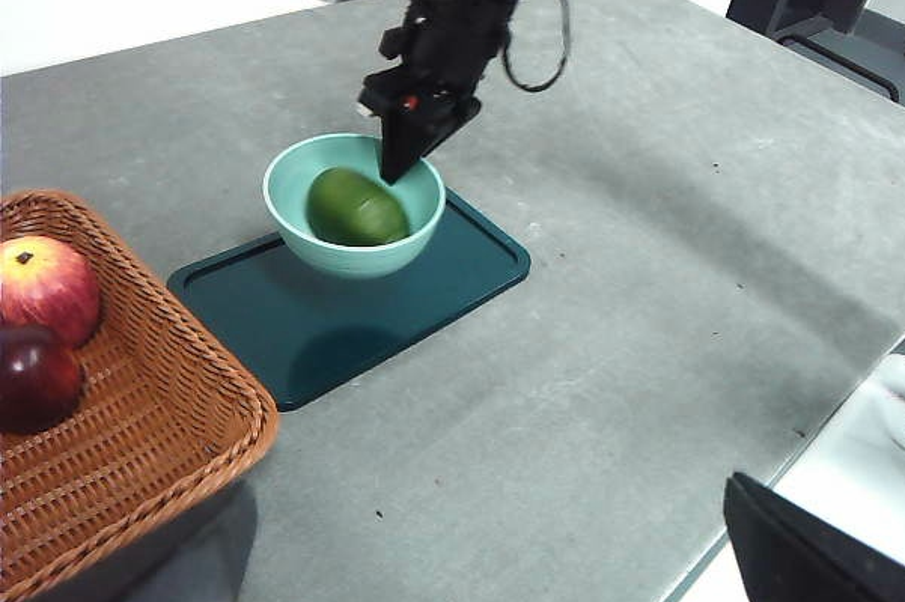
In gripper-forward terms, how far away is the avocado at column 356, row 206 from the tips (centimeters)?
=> The avocado at column 356, row 206 is 40.2 cm ahead.
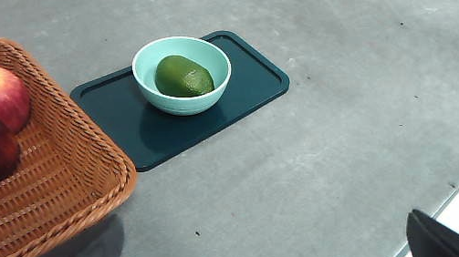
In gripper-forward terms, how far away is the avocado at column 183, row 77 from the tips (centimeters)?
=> The avocado at column 183, row 77 is 40.2 cm ahead.
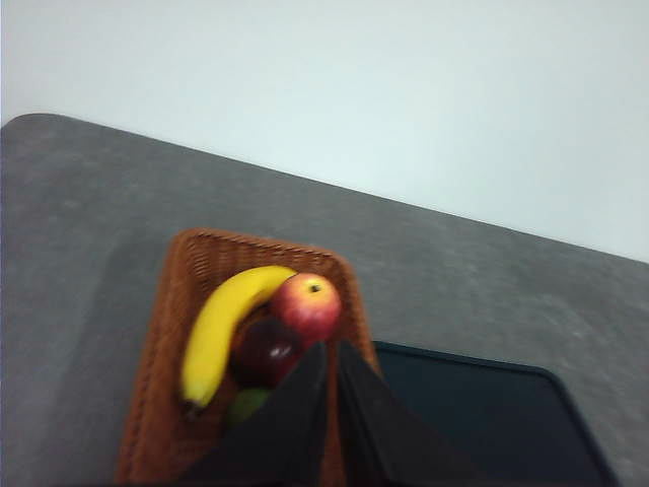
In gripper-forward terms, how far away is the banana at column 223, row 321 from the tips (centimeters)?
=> The banana at column 223, row 321 is 25.5 cm ahead.
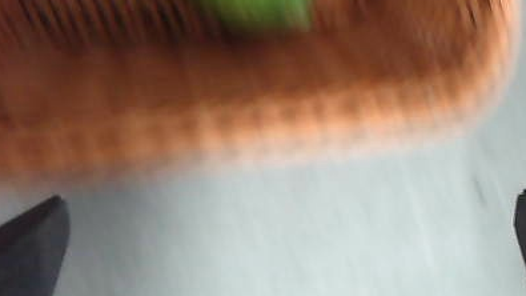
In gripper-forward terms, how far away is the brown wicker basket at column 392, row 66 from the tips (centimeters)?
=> The brown wicker basket at column 392, row 66 is 9.0 cm ahead.
